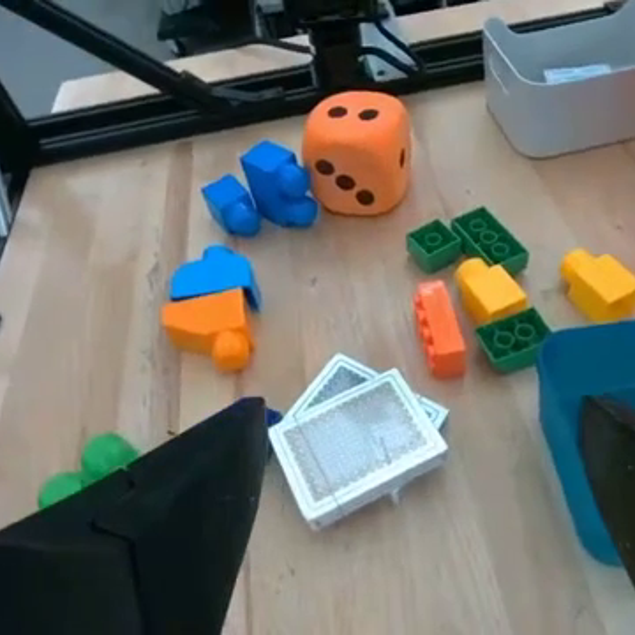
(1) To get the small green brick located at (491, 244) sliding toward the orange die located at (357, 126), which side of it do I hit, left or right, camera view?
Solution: right
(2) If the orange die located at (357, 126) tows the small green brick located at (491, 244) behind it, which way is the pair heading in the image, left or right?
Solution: left
